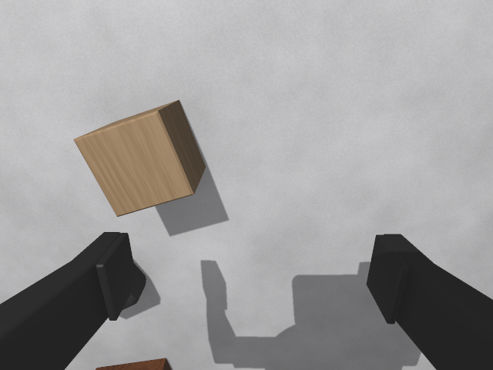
What is the depth gap between the gripper fingertips and point (100, 172), along the approach direction only? [centimeters]
=> 2.5
tool tip to the cube at pixel (144, 159), in tool frame
[centimeters] Use signs: + is right and down and forward.
=> [-4.2, -2.8, 2.6]
Would moving the gripper 10 cm in its pointing direction leave it still before point (294, 181)? Write 1 for yes and 0 for no.
=> 0
From the wrist camera view, is point (294, 181) on the gripper's left side? Write 1 for yes and 0 for no.
=> 0
Quick one: lateral offset from the jaws to point (100, 172)? [centimeters] Count right as positive.
=> -6.1
Give the along-axis distance from the fingertip plane to point (148, 138). [centimeters]
=> 2.5
